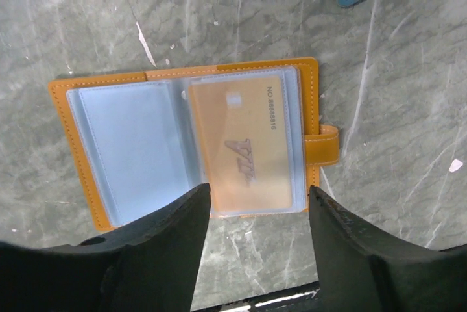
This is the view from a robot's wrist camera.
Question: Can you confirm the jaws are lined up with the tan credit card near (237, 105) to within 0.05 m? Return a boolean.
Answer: true

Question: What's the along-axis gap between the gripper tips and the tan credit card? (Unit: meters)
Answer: 0.045

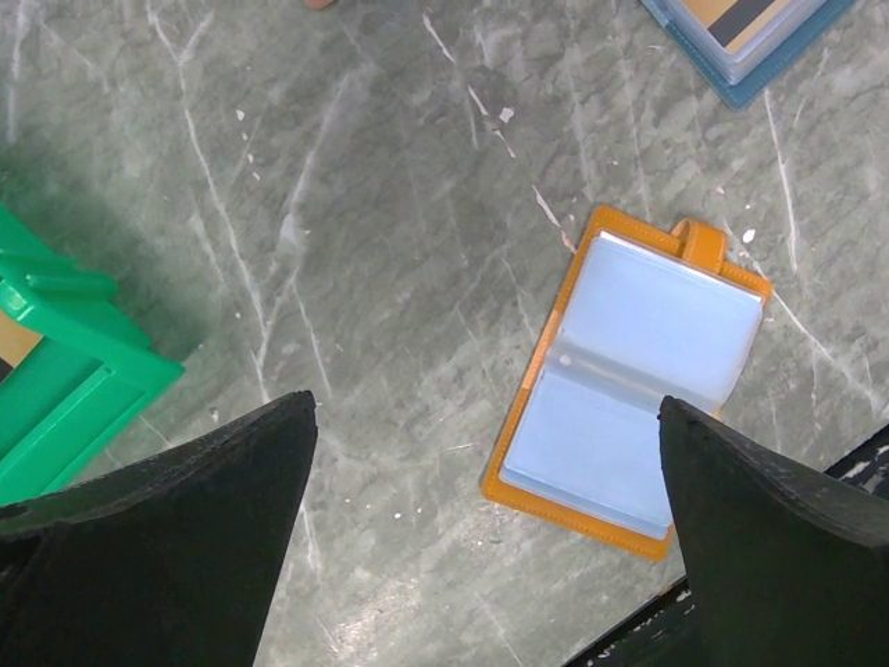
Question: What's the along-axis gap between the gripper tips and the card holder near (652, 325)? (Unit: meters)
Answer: 0.111

